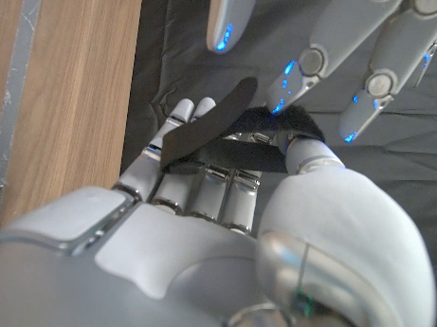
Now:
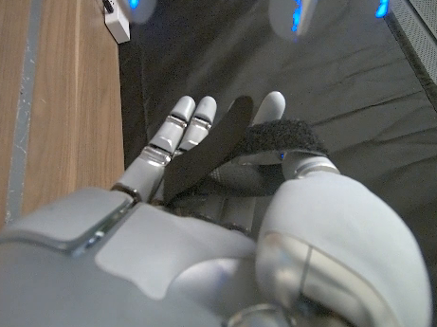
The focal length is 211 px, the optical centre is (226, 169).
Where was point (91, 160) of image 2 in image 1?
[99, 68]
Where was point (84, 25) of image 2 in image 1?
out of view
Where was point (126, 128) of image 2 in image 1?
[140, 45]
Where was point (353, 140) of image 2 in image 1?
[364, 141]
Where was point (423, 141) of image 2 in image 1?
[426, 164]
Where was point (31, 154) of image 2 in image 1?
[38, 35]
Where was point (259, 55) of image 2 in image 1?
[303, 15]
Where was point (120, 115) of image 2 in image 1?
[136, 27]
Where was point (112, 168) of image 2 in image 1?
[118, 85]
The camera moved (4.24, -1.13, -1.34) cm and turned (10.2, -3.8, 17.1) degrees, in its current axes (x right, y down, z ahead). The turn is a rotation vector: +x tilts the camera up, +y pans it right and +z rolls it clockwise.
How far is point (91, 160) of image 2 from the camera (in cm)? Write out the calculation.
Same point in image 1: (99, 68)
Lens distortion: small, but non-square pixels can throw off triangulation
Depth by eye ~ 44.8 cm
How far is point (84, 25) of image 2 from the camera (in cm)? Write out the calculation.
Same point in image 1: out of view, so can't triangulate
Depth by eye ~ 54.3 cm
